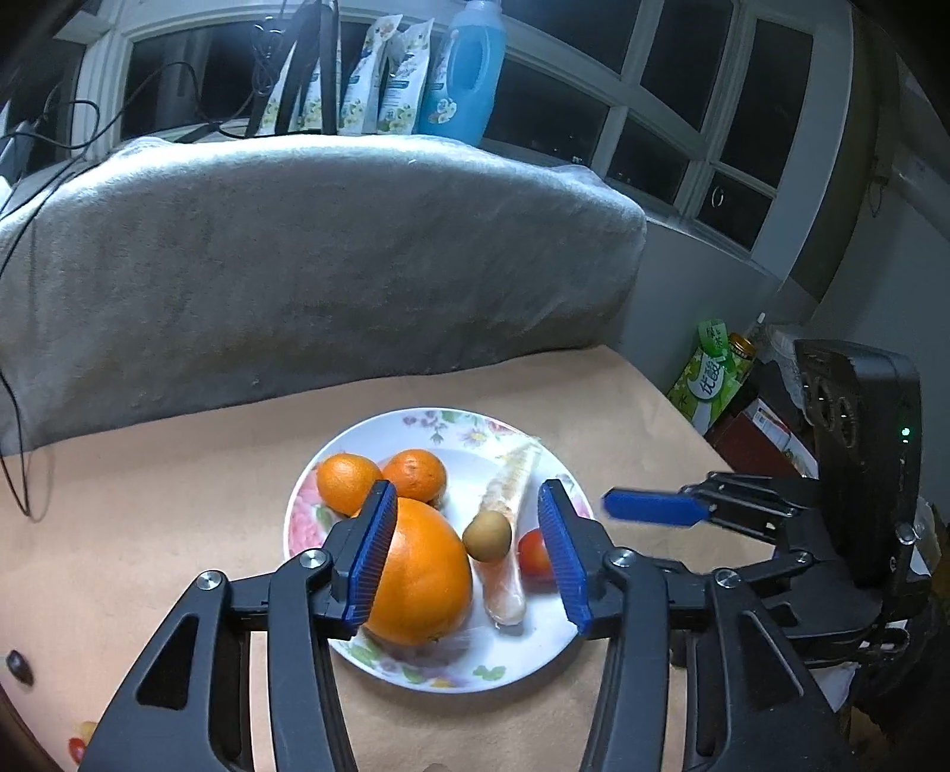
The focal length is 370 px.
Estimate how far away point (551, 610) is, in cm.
16.8
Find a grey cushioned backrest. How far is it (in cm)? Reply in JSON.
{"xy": [297, 266], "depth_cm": 20.3}
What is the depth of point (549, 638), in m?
0.152
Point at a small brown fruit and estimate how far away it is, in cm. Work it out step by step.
Pixel: (488, 535)
Opposite edges: (462, 536), (512, 536)
Span in the image = 512 - 462 = 50 px
True span: about 2.4 cm
Depth = focal length * true span / span in the image = 370 * 2.4 / 50 = 17.8 cm
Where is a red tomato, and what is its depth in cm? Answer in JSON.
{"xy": [534, 552], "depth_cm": 17.7}
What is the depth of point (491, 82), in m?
0.391
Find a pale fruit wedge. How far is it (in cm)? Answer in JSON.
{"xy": [505, 499], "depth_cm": 19.8}
